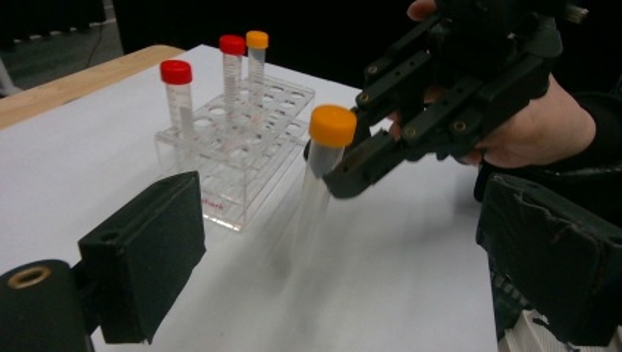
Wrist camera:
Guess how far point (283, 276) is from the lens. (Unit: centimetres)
Somewhere near 25.0 centimetres.
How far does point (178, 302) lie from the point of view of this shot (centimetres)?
It's about 22.2 centimetres away.
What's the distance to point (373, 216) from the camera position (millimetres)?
The depth is 316 millimetres.
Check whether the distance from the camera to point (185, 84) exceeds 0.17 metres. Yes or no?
Yes.
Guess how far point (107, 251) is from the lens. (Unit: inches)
Point (107, 251) sits about 2.3 inches away.
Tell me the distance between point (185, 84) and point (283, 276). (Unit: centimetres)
Somewhere around 16.1 centimetres.
